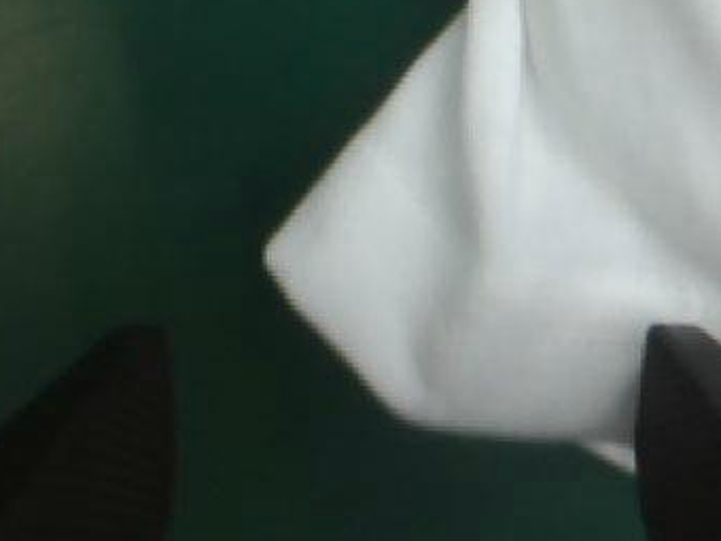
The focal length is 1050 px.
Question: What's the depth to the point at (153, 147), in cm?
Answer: The point at (153, 147) sits about 14.4 cm away.

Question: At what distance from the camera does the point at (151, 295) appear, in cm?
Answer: Somewhere near 15.6 cm.

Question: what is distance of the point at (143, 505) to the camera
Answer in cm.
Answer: Roughly 11.3 cm from the viewpoint.

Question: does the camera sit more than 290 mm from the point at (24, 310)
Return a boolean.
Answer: False

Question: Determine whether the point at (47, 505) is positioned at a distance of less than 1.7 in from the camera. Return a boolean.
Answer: False

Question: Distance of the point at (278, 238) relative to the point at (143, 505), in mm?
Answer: They're about 39 mm apart.

